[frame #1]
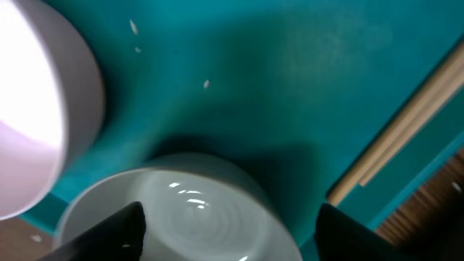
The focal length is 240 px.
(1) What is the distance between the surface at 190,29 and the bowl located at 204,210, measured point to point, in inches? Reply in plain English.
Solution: Around 4.2 in.
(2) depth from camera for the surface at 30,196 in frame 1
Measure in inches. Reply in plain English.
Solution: 4.4 in.
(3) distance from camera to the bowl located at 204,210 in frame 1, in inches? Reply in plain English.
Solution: Close to 5.9 in.
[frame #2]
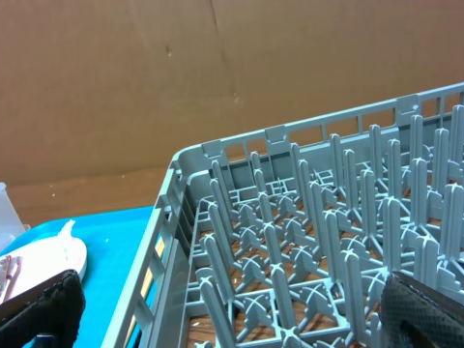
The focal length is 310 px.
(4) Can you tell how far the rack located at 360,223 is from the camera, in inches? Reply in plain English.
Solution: I'd estimate 14.0 in.
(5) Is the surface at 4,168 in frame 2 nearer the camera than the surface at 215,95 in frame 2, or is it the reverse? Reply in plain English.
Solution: the surface at 215,95 in frame 2
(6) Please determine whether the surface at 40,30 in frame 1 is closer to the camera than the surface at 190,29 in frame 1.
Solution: Yep
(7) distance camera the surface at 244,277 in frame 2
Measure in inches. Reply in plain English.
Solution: 12.5 in from the camera.
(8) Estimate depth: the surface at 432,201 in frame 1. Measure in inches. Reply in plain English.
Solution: Roughly 5.4 in from the viewpoint.
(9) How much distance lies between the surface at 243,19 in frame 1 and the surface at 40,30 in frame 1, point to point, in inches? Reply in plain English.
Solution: approx 3.4 in
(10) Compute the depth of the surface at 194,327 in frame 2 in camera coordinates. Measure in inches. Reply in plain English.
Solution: I'd say 11.9 in.
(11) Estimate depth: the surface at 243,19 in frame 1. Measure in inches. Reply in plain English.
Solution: Looks like 4.6 in.
